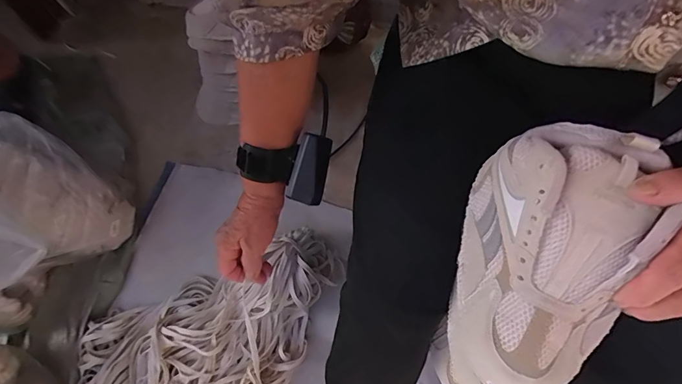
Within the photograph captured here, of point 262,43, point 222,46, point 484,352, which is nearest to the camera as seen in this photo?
point 484,352

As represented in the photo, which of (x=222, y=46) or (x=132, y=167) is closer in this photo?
(x=222, y=46)

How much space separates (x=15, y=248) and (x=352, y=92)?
2.174 feet

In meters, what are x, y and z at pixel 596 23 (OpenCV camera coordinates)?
(0.151, -0.100, 0.221)

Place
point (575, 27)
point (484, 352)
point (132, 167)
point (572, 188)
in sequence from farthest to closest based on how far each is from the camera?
point (132, 167)
point (484, 352)
point (572, 188)
point (575, 27)

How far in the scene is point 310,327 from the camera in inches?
25.33

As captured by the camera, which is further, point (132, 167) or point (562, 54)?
point (132, 167)

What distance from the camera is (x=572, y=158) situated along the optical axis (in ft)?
0.842

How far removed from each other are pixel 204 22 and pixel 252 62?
1.061ft

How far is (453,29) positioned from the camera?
1.049 ft

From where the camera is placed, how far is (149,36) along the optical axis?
3.043 feet

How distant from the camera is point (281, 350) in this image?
0.598 metres

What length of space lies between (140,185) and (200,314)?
0.286 meters

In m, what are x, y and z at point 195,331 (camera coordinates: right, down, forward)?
(-0.225, 0.215, 0.574)

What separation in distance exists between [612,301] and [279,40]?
327 millimetres

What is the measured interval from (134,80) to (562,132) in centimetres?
95.2

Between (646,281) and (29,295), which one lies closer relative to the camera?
(646,281)

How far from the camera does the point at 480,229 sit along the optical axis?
0.315 m

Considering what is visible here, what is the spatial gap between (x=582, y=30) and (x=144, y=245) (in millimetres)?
711

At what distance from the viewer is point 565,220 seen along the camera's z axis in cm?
26.0

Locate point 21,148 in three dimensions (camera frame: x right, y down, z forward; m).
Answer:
(-0.517, -0.070, 0.601)

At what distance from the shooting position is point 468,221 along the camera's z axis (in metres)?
0.330

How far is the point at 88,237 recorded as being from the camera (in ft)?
2.063
